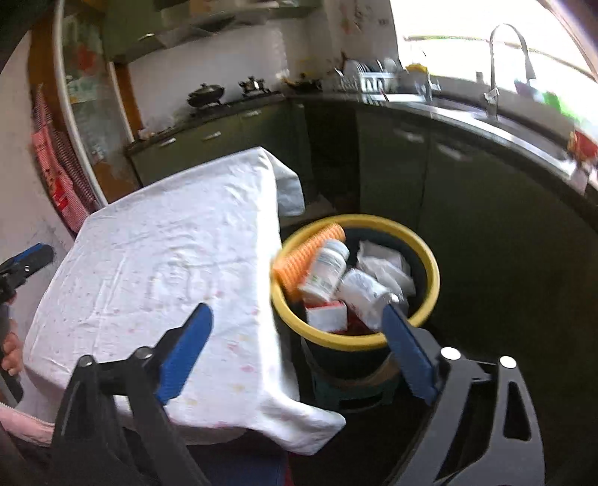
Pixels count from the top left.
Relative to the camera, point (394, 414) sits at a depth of 583 millimeters.
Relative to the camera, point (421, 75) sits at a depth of 844 millimeters.
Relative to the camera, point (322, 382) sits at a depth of 483 millimeters.
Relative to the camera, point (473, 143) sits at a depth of 373 millimeters.
